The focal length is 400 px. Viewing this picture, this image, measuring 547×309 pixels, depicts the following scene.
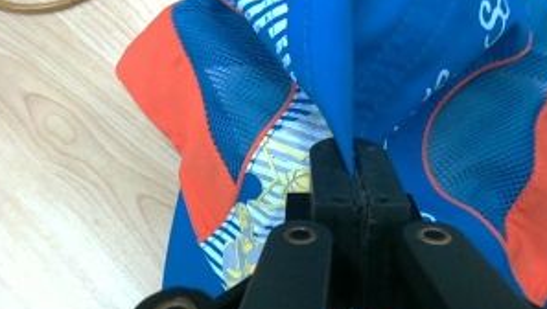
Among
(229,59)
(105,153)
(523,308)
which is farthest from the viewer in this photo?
(105,153)

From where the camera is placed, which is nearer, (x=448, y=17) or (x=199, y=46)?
(x=448, y=17)

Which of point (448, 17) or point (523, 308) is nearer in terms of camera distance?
point (523, 308)

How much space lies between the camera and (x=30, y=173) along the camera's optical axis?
23.7 cm

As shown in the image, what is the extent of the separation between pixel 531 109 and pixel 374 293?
0.101 meters

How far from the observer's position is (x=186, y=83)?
151 millimetres

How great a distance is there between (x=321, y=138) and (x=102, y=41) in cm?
17.8

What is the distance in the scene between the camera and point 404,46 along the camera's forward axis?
0.112m

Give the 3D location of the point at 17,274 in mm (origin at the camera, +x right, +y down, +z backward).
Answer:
(-135, 64, -227)

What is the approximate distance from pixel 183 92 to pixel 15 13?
0.179 meters

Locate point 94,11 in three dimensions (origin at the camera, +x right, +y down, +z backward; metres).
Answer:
(-0.107, -0.087, -0.250)

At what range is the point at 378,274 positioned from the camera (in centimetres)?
7.9

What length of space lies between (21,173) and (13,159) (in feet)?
0.034

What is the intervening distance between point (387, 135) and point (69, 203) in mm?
181

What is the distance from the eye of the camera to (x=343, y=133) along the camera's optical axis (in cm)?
9.6

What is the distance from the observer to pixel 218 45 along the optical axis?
14.5cm

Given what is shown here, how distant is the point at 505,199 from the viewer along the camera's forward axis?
12.8 centimetres

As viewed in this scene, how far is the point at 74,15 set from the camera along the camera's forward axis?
25.3 cm

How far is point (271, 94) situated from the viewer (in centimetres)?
13.5

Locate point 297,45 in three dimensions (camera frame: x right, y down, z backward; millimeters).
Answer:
(6, -28, -102)

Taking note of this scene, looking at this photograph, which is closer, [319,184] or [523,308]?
[523,308]

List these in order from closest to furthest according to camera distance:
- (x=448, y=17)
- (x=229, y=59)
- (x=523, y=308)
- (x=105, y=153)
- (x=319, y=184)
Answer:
(x=523, y=308) → (x=319, y=184) → (x=448, y=17) → (x=229, y=59) → (x=105, y=153)

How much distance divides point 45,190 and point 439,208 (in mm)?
210
